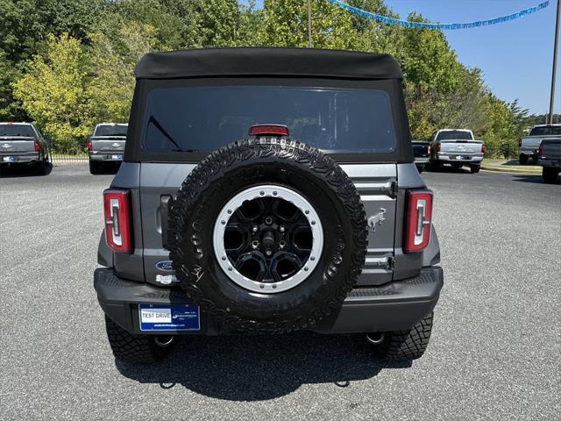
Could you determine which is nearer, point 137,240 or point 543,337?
point 137,240

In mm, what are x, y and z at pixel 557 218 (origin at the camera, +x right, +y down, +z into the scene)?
(5487, 165, 8906)

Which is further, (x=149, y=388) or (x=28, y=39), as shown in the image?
(x=28, y=39)

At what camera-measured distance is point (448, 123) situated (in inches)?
1463

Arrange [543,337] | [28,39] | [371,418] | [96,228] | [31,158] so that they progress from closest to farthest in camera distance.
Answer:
[371,418]
[543,337]
[96,228]
[31,158]
[28,39]

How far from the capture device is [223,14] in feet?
123

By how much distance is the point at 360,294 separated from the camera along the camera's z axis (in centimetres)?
262

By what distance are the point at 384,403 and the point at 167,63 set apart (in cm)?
242

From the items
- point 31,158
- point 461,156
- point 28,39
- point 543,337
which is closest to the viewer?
point 543,337

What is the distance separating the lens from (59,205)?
33.1 feet

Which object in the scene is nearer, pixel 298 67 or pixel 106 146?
pixel 298 67

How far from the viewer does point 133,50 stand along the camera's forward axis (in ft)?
94.9

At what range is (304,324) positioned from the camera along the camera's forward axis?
7.84ft

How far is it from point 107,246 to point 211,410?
3.96ft

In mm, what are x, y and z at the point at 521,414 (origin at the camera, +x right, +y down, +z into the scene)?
(1390, 1173, 2592)

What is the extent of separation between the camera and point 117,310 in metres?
2.61

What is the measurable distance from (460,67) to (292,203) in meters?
47.4

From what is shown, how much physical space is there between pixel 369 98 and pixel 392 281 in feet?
3.73

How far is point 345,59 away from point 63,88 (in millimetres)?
31456

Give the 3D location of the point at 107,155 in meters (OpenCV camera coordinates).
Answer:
(-6.63, -2.10, 17.25)

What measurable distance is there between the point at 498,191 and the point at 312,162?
41.1ft

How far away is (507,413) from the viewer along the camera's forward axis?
8.55 feet

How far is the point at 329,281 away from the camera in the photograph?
2338mm
